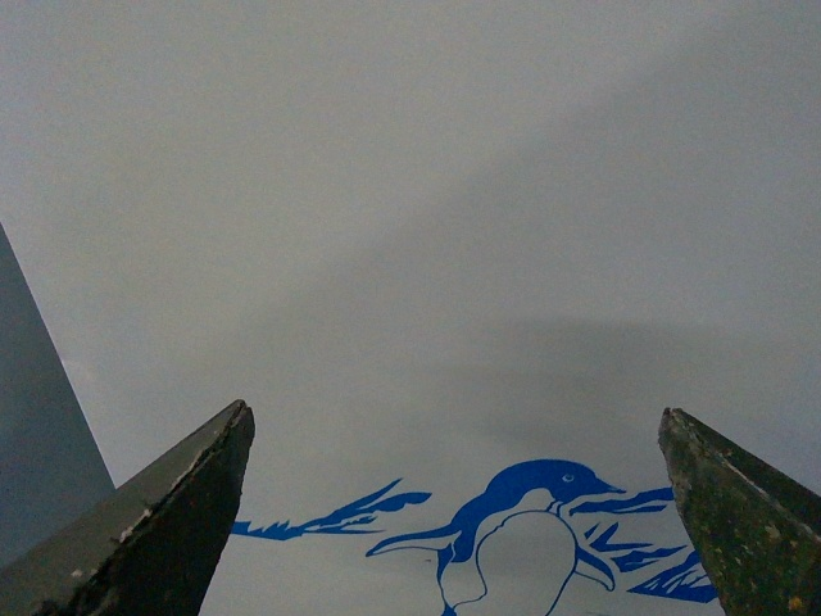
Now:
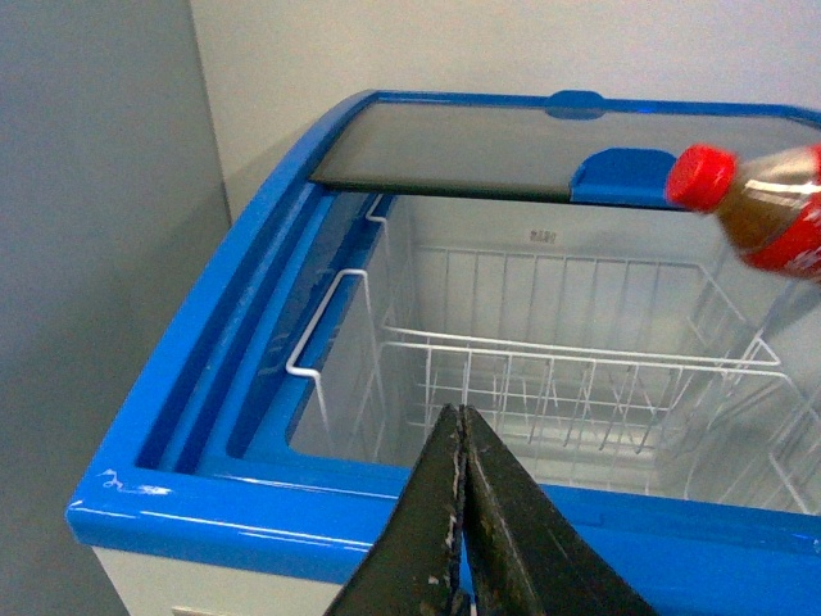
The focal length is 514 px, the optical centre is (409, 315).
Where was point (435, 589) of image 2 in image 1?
on the gripper
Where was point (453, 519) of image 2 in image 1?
on the gripper
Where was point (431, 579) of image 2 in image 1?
on the gripper
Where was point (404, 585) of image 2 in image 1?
on the gripper
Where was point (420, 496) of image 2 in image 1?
on the gripper
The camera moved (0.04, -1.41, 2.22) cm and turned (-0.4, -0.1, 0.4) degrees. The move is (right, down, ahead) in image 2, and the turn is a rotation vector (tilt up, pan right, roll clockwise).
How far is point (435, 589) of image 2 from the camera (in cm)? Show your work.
Same point in image 1: it moves with the camera, so can't triangulate
Depth ≈ 5.9 cm
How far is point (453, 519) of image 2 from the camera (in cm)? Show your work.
Same point in image 1: it moves with the camera, so can't triangulate
Depth ≈ 7.0 cm
